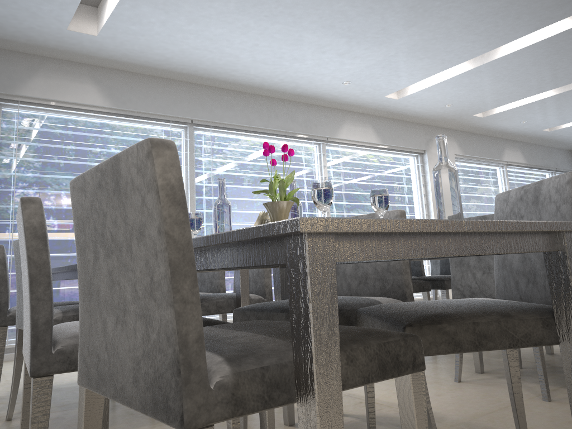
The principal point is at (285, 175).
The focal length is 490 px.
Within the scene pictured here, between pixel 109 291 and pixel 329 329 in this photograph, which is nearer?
pixel 329 329

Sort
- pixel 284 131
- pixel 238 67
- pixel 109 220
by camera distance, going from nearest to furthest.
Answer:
pixel 109 220
pixel 238 67
pixel 284 131

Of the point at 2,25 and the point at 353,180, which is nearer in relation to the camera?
the point at 2,25

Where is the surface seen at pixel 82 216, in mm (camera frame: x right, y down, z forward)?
(-368, 74, 892)

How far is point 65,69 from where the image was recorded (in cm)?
437

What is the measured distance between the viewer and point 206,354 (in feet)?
2.36

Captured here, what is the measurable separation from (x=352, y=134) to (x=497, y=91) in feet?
5.85

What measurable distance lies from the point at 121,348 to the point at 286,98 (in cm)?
508

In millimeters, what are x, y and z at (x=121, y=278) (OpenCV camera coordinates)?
(-255, 159, 764)

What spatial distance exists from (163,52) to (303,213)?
2.46 metres

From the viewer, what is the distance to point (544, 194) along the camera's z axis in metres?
1.23

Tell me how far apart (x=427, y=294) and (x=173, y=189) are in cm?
276

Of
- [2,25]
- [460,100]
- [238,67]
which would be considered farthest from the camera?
[460,100]

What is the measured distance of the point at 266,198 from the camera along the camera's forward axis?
552 cm

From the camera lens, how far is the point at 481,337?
1.02m

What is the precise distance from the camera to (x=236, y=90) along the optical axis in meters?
5.36

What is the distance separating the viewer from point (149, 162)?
0.67m

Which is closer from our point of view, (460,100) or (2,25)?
(2,25)

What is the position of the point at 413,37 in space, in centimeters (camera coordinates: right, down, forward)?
(112, -121, 433)

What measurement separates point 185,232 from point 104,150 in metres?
4.24

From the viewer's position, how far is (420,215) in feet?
22.7

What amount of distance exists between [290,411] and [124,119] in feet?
11.7

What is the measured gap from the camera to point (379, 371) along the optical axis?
0.80 m
